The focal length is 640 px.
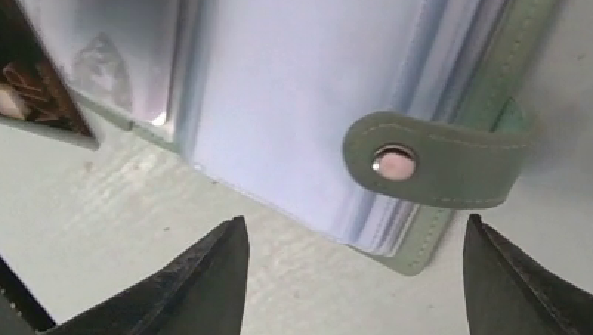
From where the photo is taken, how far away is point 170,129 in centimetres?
19.5

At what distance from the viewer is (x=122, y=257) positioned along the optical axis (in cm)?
24.9

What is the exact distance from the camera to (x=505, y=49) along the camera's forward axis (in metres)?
0.142

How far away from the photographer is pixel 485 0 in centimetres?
13.3

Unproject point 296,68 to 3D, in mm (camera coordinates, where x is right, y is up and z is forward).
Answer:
(0, 25, 159)

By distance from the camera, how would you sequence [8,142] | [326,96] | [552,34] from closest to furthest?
[552,34]
[326,96]
[8,142]

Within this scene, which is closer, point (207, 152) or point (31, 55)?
point (31, 55)

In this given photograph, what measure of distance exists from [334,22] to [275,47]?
0.060 ft

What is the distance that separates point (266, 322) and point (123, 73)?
0.319 ft

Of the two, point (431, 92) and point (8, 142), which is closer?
point (431, 92)

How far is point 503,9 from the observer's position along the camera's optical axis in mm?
136

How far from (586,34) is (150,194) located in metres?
0.151

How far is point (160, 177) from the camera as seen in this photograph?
21.9 cm

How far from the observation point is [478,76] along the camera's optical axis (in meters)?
0.143

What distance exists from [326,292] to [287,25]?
91mm

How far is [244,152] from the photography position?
180 millimetres

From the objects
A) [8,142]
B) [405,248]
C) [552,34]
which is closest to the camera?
[552,34]

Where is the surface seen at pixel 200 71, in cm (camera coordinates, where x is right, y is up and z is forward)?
(-2.6, 2.6, 17.7)

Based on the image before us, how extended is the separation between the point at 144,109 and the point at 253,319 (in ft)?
0.274

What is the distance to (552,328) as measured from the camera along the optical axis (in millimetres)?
82

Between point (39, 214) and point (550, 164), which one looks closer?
point (550, 164)

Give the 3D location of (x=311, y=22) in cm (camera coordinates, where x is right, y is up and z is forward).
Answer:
(0.4, 3.4, 15.1)
